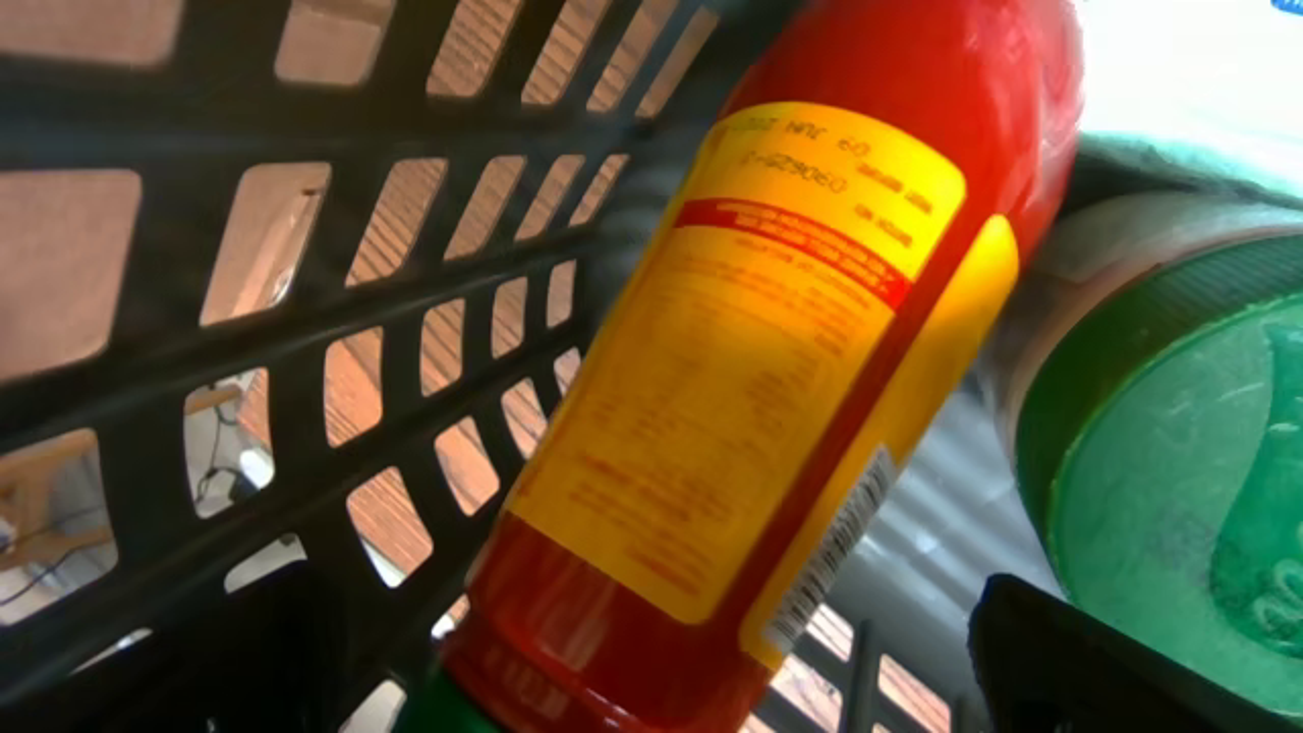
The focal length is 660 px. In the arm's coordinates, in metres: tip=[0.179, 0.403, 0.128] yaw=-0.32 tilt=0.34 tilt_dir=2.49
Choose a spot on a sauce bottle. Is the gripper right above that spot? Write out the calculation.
Sauce bottle: at (862, 212)
Spot straight below the gripper: (647, 602)
Error right in the image ≈ 0.023 m
Error up in the image ≈ 0.055 m
Image right, in the arm's axes = (cos(yaw), sin(yaw)) = (cos(-0.32), sin(-0.32)) = (0.949, -0.315)
Image up, in the arm's axes = (-sin(yaw), cos(yaw)) = (0.315, 0.949)
Move = error right * image right + error up * image up = 0.023 * (0.949, -0.315) + 0.055 * (0.315, 0.949) = (0.039, 0.045) m
Goal = tip + move = (0.179, 0.403) + (0.039, 0.045) = (0.218, 0.448) m
Distance to move = sqrt(0.039^2 + 0.045^2) = 0.060 m
Lined up (within 0.02 m)? 0.060 >= 0.02, so no
